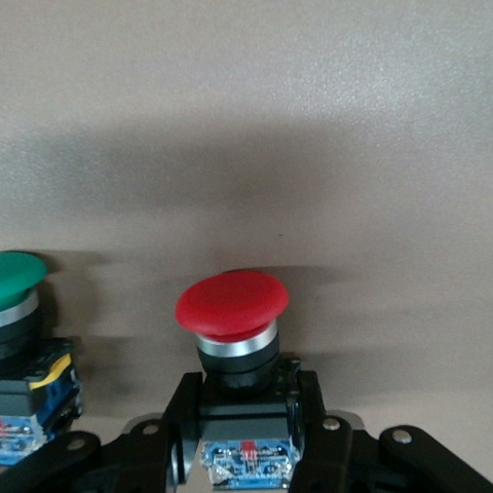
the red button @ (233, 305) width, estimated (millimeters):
39
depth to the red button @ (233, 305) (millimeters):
137
